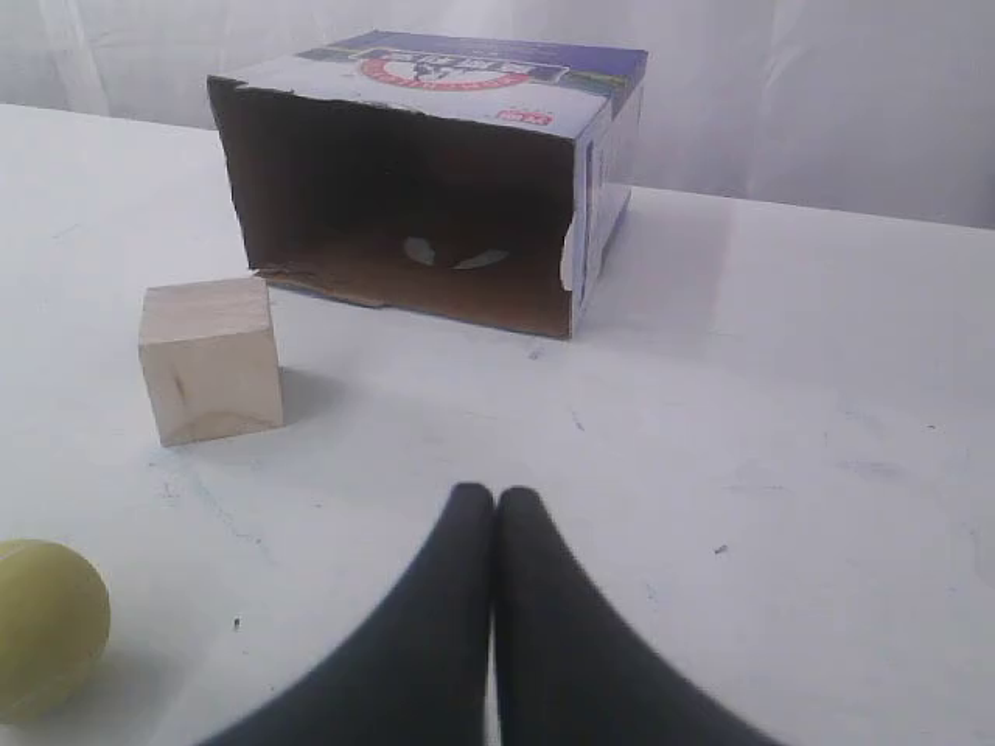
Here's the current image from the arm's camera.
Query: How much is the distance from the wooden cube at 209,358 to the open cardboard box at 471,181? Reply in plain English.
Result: The straight-line distance between the wooden cube at 209,358 and the open cardboard box at 471,181 is 35.4 cm.
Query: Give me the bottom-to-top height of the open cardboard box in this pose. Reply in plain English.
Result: The open cardboard box rises 13.5 cm from the table.
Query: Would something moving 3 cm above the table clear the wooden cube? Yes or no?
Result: no
